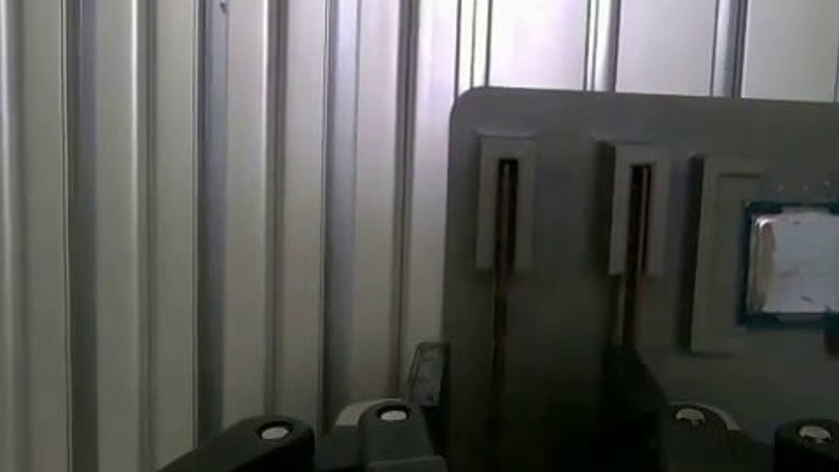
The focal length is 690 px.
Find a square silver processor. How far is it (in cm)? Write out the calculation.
Pixel: (803, 263)
Opposite edges: (800, 318), (807, 208)
Span in pixels = sqrt((807 - 800)^2 + (318 - 208)^2) = 110 px
Actual span ≈ 3.2 cm
Depth = focal length * actual span / span in pixels = 690 * 3.2 / 110 = 20.1 cm
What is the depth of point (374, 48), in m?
0.210
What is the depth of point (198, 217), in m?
0.215
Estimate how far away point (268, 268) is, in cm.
21.6
